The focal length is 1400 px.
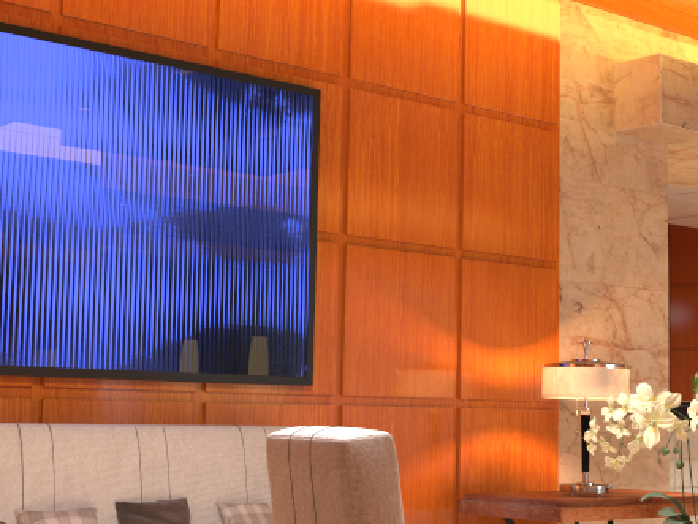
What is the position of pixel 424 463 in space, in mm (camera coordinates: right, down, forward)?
(394, 1038, 7252)

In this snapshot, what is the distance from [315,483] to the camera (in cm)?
297

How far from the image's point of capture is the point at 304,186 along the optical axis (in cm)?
682

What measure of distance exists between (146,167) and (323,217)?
1.04 metres

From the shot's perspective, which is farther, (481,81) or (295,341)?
(481,81)

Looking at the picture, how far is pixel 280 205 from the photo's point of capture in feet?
22.0

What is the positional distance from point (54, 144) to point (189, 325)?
3.30 ft

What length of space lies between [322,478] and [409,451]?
431 cm

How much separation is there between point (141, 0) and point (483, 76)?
7.09ft

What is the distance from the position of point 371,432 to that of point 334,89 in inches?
172

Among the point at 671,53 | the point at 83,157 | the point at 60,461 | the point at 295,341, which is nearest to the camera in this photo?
the point at 60,461

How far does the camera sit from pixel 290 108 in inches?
268

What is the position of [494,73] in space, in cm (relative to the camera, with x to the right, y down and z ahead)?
(81, -105, 778)

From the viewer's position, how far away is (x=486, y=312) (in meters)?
7.61

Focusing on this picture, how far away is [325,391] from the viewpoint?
22.6 ft

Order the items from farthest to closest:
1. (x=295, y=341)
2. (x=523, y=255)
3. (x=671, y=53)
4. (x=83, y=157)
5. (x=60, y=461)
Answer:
(x=671, y=53), (x=523, y=255), (x=295, y=341), (x=83, y=157), (x=60, y=461)

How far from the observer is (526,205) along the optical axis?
787cm

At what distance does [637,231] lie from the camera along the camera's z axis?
8543 millimetres

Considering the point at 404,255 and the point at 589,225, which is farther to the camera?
the point at 589,225

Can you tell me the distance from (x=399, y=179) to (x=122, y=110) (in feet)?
5.46

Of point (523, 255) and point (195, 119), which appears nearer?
point (195, 119)

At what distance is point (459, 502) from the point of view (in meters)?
7.15

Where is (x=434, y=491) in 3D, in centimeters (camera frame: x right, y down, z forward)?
(45, 119, 728)
